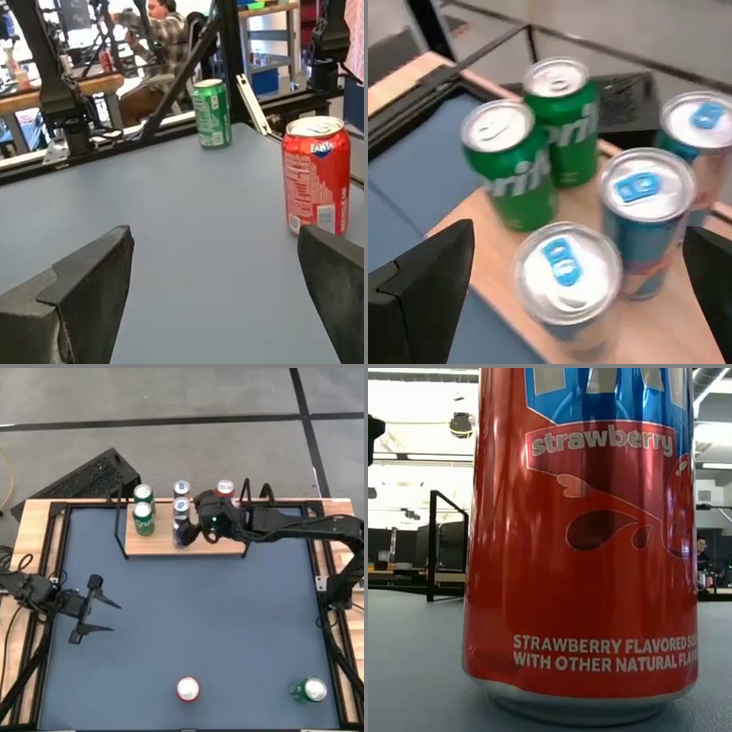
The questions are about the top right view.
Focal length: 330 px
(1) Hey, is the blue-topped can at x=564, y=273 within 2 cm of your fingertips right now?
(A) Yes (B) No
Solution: B
